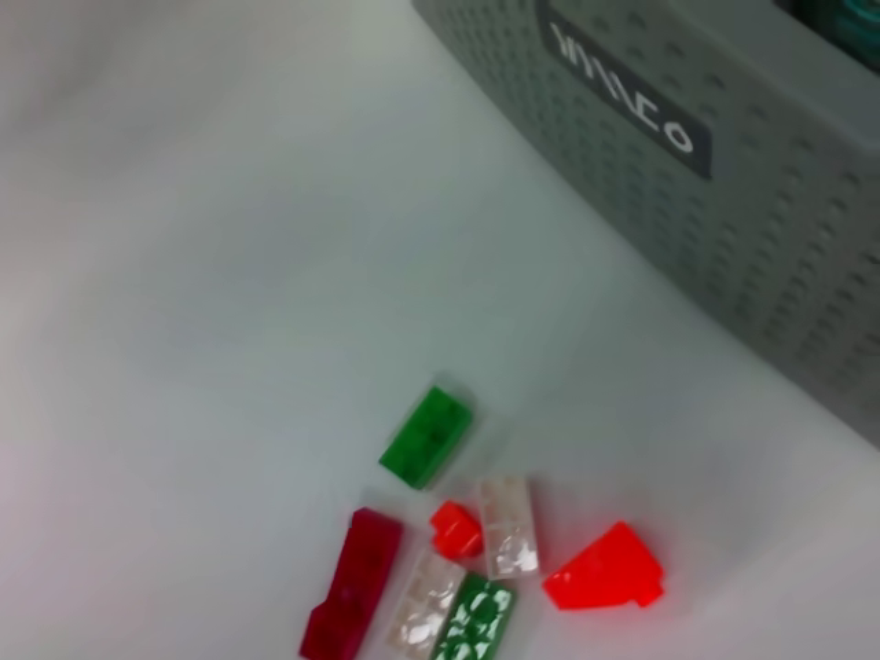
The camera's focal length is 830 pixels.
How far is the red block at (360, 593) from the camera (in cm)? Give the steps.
Real size ≈ 1.7 cm
Endpoints: (332, 581), (379, 601)
Size in pixels = √((379 − 332)² + (601 − 581)²) = 51 px
Distance = focal length × real size / size in pixels = 830 × 1.7 / 51 = 27.7 cm
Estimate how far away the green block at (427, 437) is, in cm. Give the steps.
Real size ≈ 3.1 cm
Endpoints: (399, 476), (454, 401)
Size in pixels = √((454 − 399)² + (476 − 401)²) = 93 px
Distance = focal length × real size / size in pixels = 830 × 3.1 / 93 = 27.7 cm
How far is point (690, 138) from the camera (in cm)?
17.5
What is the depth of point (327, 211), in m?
0.32
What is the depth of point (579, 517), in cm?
26.5
